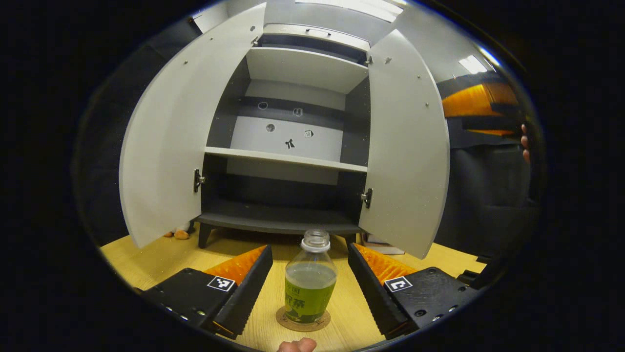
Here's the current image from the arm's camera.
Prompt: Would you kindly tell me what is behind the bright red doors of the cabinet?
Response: The doors are white, not red; there are shelves behind them.

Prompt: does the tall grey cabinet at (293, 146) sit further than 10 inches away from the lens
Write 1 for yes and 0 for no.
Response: 1

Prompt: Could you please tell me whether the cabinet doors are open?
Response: Yes, both cabinet doors are open.

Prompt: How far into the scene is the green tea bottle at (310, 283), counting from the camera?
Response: 4.9 inches, roughly.

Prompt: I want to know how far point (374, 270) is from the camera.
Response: It's about 3.6 inches away.

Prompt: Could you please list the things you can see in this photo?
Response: I can see a cabinet with two doors, a bottle with green contents on a round coaster, a wooden surface, two black and orange gripper fingers with square markers, and some human fingertips.

